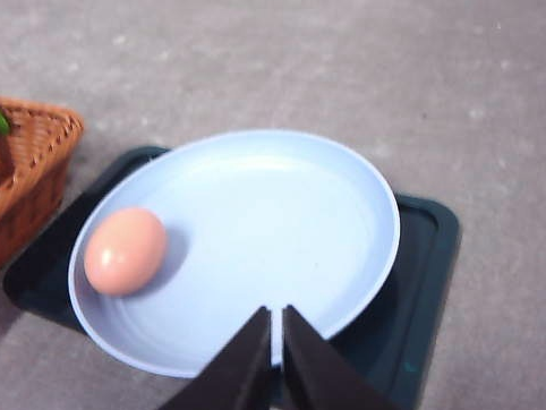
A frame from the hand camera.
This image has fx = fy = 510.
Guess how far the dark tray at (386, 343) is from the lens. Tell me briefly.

Along the camera's viewing axis, the dark tray at (386, 343) is 27.1 cm out.

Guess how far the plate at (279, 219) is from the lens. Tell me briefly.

Along the camera's viewing axis, the plate at (279, 219) is 34.1 cm out.

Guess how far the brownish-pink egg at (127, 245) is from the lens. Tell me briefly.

Along the camera's viewing axis, the brownish-pink egg at (127, 245) is 29.5 cm out.

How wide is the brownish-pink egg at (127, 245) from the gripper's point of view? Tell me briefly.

The span of the brownish-pink egg at (127, 245) from edge to edge is 5.4 cm.

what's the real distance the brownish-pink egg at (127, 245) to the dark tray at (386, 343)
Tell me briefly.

The brownish-pink egg at (127, 245) and the dark tray at (386, 343) are 15.4 cm apart.

